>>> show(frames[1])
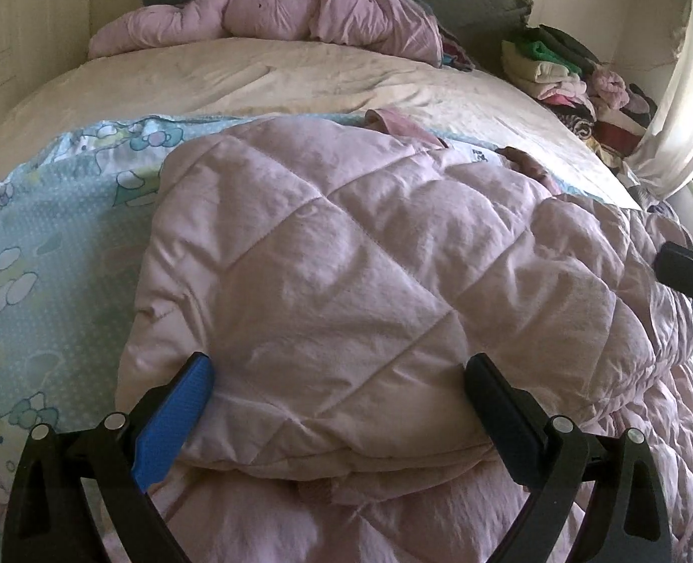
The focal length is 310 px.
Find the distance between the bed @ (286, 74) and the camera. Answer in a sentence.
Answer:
The depth at the bed @ (286, 74) is 19.0 inches.
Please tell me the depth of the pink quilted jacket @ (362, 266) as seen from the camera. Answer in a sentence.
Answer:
The z-distance from the camera to the pink quilted jacket @ (362, 266) is 4.6 inches.
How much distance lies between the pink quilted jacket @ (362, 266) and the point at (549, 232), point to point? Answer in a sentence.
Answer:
The 3D distance between the pink quilted jacket @ (362, 266) and the point at (549, 232) comes to 4.5 inches.
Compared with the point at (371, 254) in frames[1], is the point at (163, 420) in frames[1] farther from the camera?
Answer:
no
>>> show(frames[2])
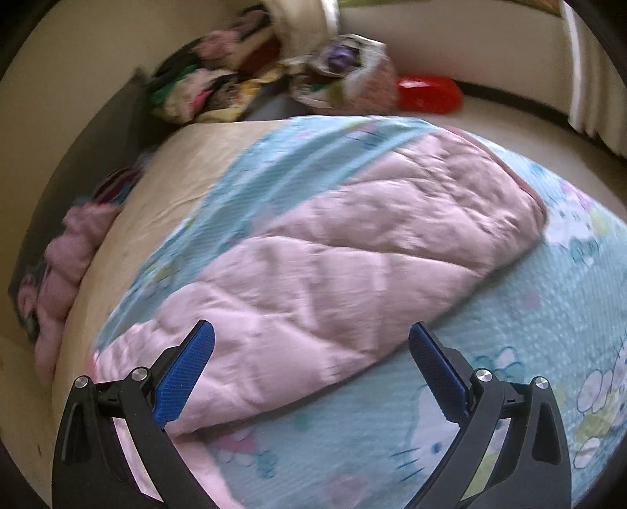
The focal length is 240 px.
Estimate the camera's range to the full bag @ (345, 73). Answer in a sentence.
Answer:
Measured from the camera, the full bag @ (345, 73) is 35.6 inches away.
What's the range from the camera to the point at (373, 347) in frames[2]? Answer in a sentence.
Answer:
The point at (373, 347) in frames[2] is at a depth of 5.4 inches.
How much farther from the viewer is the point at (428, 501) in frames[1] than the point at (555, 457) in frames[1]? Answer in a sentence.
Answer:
Subtracting the depth of the point at (555, 457) in frames[1] from that of the point at (428, 501) in frames[1] gives 1.7 inches.
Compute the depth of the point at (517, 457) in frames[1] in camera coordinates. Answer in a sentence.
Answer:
Looking through the camera, the point at (517, 457) in frames[1] is about 2.6 inches away.
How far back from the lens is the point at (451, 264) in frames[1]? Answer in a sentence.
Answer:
The point at (451, 264) in frames[1] has a depth from the camera of 4.8 inches.
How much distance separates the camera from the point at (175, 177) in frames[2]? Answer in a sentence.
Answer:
Measured from the camera, the point at (175, 177) in frames[2] is 23.0 inches away.
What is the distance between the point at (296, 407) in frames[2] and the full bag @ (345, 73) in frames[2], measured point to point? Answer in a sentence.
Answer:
The full bag @ (345, 73) in frames[2] lies at a distance from the point at (296, 407) in frames[2] of about 49.6 inches.
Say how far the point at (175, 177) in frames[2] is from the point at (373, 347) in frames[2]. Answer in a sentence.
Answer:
Going straight from the point at (175, 177) in frames[2] to the point at (373, 347) in frames[2] covers 26.8 inches.
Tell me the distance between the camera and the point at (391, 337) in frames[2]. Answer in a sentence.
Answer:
From the lens, the point at (391, 337) in frames[2] is about 5.3 inches away.
